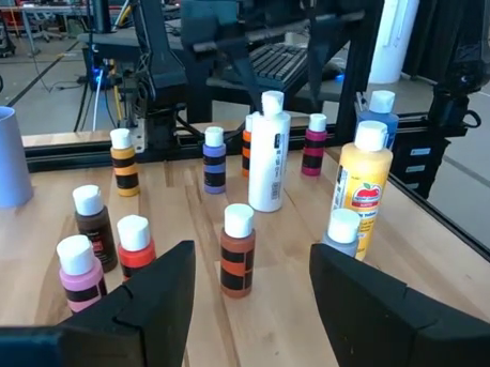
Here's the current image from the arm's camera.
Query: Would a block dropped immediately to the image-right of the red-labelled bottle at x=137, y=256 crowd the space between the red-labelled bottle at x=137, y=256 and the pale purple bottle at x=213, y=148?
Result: Yes
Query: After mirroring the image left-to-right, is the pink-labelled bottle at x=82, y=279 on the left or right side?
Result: Right
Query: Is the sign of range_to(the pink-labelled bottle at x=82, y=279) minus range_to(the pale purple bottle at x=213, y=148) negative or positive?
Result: Negative
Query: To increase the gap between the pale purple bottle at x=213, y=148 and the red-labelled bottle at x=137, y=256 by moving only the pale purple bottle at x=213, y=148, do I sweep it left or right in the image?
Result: Right
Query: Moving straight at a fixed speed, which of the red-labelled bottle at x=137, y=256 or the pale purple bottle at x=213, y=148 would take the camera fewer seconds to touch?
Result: The red-labelled bottle
